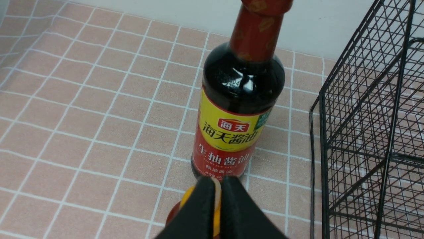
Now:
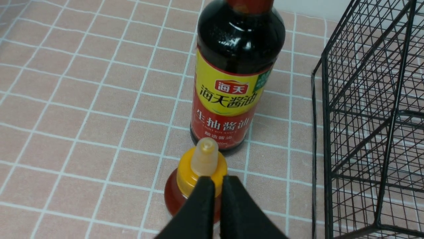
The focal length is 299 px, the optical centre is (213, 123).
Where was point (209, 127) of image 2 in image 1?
[210, 161]
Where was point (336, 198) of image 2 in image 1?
[333, 236]
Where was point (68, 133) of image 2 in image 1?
[71, 162]
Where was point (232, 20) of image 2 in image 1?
[236, 66]
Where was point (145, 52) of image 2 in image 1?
[150, 84]
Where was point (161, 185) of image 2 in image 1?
[161, 217]
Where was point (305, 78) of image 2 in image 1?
[303, 113]
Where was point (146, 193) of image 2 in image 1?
[145, 225]
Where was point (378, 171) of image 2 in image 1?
[374, 210]
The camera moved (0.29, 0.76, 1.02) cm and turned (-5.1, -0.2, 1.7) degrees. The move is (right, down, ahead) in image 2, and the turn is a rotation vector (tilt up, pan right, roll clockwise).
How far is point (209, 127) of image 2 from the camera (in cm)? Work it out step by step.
Same point in image 1: (210, 161)
Lens distortion: small
With the camera's turn undone = (210, 161) rotated by (5.1, 0.2, -1.7) degrees = (212, 134)
Parallax in y = 134 - 127 = 7 px, too small to triangulate
Depth ≈ 27.8 cm
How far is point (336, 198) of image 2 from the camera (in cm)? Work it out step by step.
Same point in image 1: (333, 236)
Lens distortion: small
With the camera's turn undone = (333, 236) rotated by (5.1, 0.2, -1.7) degrees = (334, 203)
Parallax in y = 203 - 198 = 5 px, too small to triangulate
Depth ≈ 32.6 cm
